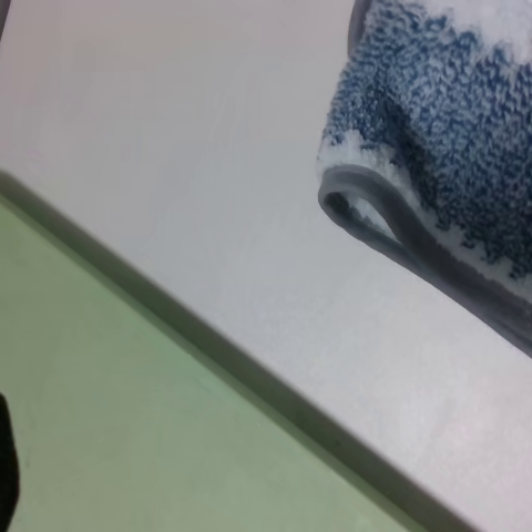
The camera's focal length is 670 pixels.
[INFO] the towel seen at column 483, row 305 offset from gripper (L/R): Right by 52 millimetres.
[INFO] tool tip to the towel seen at column 483, row 305 along axis: 53 millimetres.
